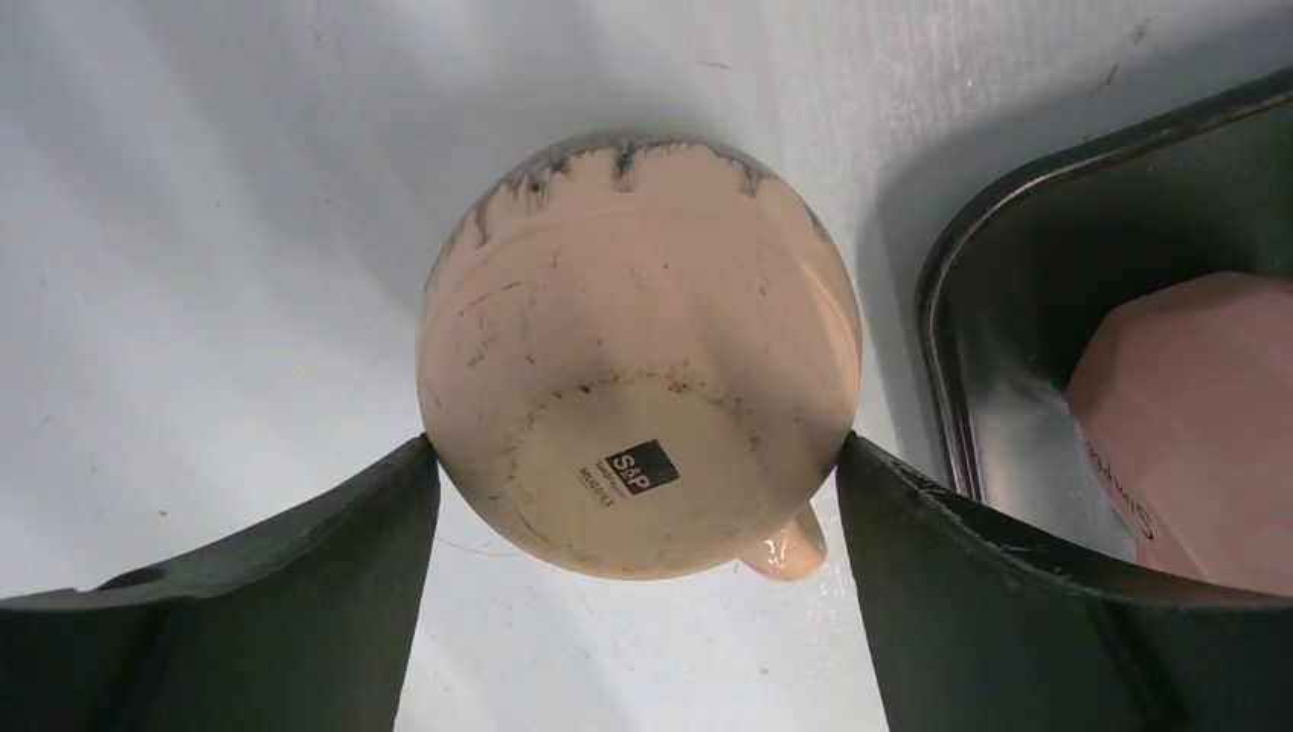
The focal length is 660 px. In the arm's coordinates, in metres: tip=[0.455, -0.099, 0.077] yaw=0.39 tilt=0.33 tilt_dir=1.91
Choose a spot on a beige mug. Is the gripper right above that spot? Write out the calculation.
Beige mug: at (639, 328)
Where the gripper would land: (644, 450)
Gap right in the picture ≈ 0.000 m
Gap up in the picture ≈ 0.044 m
Picture right, in the arm's axes = (cos(yaw), sin(yaw)) = (cos(0.39), sin(0.39)) = (0.925, 0.380)
Picture up, in the arm's axes = (-sin(yaw), cos(yaw)) = (-0.380, 0.925)
Move = gap right × picture right + gap up × picture up = 0.000 × (0.925, 0.380) + 0.044 × (-0.380, 0.925) = (-0.017, 0.041) m
Goal = tip + move = (0.455, -0.099) + (-0.017, 0.041) = (0.438, -0.058) m
Distance to move = √((-0.017)² + 0.041²) = 0.044 m
Lined up (within 0.02 m)? 0.044 ≥ 0.02, so no
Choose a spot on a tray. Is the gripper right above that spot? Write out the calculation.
Tray: at (1147, 209)
Where the gripper would land: (644, 450)
Gap right in the picture ≈ 0.146 m
Gap up in the picture ≈ 0.034 m
Picture right, in the arm's axes = (cos(yaw), sin(yaw)) = (cos(0.39), sin(0.39)) = (0.925, 0.380)
Picture up, in the arm's axes = (-sin(yaw), cos(yaw)) = (-0.380, 0.925)
Move = gap right × picture right + gap up × picture up = 0.146 × (0.925, 0.380) + 0.034 × (-0.380, 0.925) = (0.122, 0.087) m
Goal = tip + move = (0.455, -0.099) + (0.122, 0.087) = (0.577, -0.012) m
Distance to move = √(0.122² + 0.087²) = 0.150 m
Lined up (within 0.02 m)? 0.150 ≥ 0.02, so no
